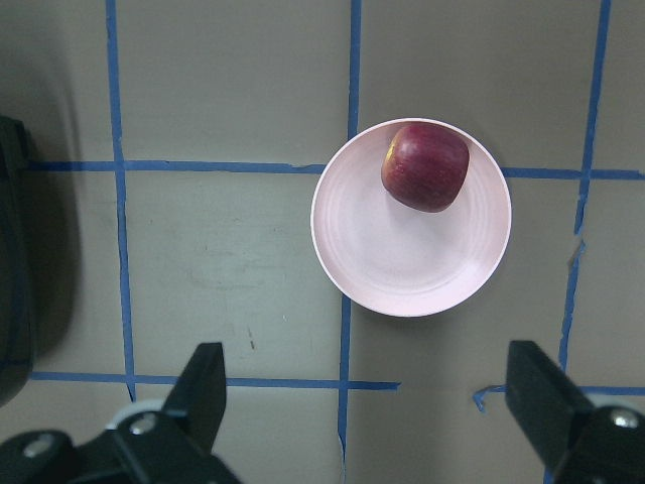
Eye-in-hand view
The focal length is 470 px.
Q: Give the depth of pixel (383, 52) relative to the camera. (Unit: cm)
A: Around 46.5 cm.
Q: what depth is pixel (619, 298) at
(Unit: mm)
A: Around 506 mm.
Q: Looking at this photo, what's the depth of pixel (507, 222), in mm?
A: Around 465 mm.
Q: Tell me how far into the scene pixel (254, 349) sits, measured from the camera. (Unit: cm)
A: Around 52.1 cm.
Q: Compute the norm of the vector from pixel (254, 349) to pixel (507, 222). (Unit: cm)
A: Around 29.8 cm.
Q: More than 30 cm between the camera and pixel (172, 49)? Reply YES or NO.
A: YES.
